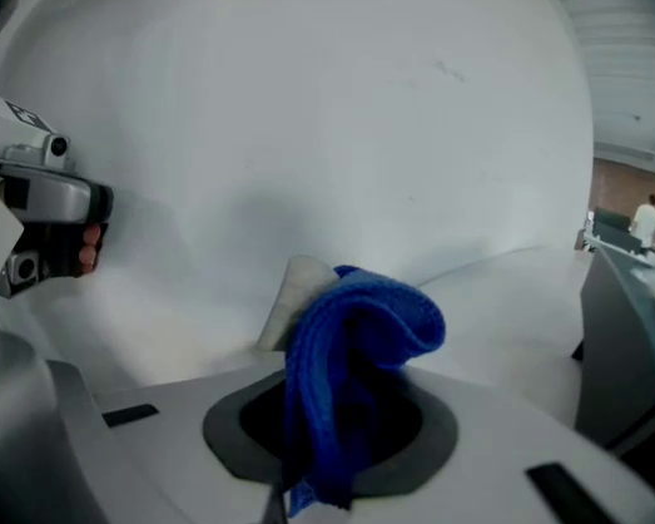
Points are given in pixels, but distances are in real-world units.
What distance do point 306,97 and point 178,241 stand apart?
0.20m

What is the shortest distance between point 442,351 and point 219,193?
27.8 centimetres

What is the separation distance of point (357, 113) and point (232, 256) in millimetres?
208

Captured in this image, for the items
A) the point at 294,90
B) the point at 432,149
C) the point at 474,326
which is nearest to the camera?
the point at 294,90

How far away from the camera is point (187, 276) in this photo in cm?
18.9

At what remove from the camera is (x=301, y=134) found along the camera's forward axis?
171 mm

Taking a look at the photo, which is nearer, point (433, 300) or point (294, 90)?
point (294, 90)

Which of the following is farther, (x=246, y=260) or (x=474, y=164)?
(x=474, y=164)

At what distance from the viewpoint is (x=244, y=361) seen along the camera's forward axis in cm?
25.0

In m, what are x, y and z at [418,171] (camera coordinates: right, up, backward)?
(0.118, 0.119, -0.218)

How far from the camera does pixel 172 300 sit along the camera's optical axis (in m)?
0.19

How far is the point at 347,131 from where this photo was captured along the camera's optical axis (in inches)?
7.10

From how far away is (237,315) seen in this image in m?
0.22

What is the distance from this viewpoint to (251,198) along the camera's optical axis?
0.600 feet

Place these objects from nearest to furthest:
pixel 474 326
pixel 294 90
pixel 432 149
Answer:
pixel 294 90 < pixel 474 326 < pixel 432 149

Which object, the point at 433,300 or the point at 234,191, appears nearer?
the point at 234,191

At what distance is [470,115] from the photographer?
0.20 meters

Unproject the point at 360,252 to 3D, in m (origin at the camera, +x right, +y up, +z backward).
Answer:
(0.042, 0.012, -0.239)

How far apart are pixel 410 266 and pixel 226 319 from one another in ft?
0.88

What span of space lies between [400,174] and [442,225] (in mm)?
112

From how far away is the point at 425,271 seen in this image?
0.28m

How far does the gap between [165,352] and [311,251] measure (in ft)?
0.85

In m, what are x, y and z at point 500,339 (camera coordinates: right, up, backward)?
(0.195, -0.087, -0.159)
